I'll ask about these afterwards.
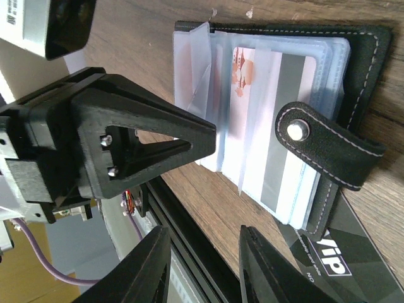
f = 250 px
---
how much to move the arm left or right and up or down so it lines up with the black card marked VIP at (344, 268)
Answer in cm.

7.3cm to the right / 3.7cm down.

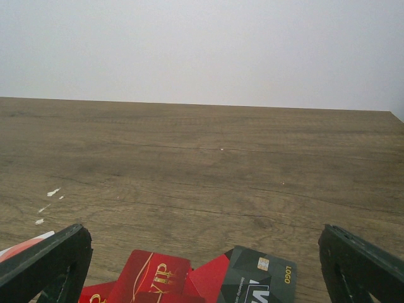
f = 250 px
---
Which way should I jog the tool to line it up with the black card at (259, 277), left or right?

Right.

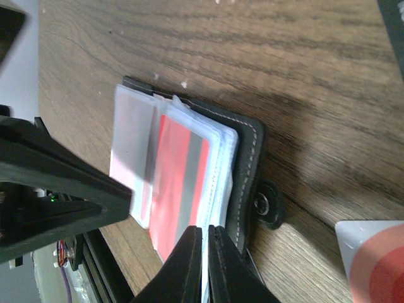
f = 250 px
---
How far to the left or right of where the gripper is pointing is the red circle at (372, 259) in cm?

5.6cm to the right.

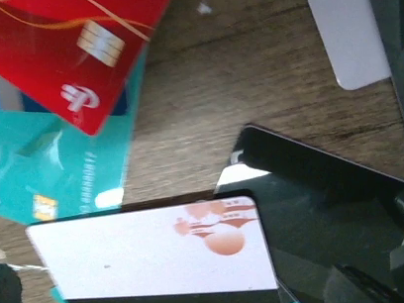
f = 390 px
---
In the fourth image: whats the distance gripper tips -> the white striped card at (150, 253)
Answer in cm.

4.1cm.

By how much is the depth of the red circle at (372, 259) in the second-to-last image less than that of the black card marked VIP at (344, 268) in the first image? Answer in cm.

4.5cm.

